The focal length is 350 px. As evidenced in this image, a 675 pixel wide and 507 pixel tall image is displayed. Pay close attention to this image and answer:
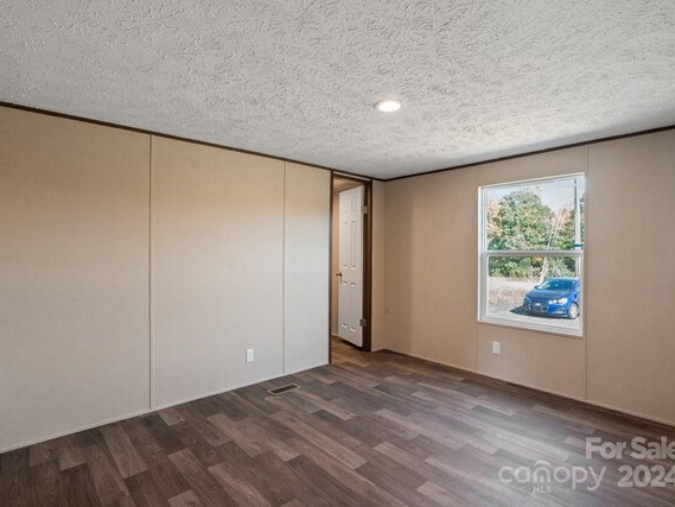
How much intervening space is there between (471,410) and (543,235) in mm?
1821

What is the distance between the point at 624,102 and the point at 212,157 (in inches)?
126

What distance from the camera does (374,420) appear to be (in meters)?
2.86

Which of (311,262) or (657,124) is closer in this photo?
(657,124)

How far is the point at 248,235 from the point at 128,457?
2.03m

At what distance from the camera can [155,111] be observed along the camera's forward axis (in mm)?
2502

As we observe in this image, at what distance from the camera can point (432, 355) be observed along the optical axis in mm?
4376

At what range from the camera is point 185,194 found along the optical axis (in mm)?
3125

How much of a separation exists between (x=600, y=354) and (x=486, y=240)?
1.47 meters

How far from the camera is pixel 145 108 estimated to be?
246 cm

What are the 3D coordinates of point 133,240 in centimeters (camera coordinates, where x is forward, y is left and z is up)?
(284, 166, 11)

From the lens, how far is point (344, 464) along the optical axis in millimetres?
2271

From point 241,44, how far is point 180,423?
2680 mm

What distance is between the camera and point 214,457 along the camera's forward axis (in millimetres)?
2317

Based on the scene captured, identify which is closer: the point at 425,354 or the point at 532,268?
the point at 532,268

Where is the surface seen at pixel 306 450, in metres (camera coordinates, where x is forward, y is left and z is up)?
(2.42, 0.21, -1.35)

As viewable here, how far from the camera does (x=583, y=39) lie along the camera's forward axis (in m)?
1.68

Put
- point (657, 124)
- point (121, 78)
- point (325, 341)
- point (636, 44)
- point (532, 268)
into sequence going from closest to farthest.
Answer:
point (636, 44) → point (121, 78) → point (657, 124) → point (532, 268) → point (325, 341)

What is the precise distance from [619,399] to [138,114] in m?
4.46

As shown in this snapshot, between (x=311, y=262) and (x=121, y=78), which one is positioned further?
(x=311, y=262)

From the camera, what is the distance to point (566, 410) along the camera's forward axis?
10.1 feet

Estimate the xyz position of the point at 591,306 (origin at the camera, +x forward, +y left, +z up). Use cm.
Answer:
(319, -224, -47)

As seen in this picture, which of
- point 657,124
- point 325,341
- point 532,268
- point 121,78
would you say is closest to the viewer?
point 121,78
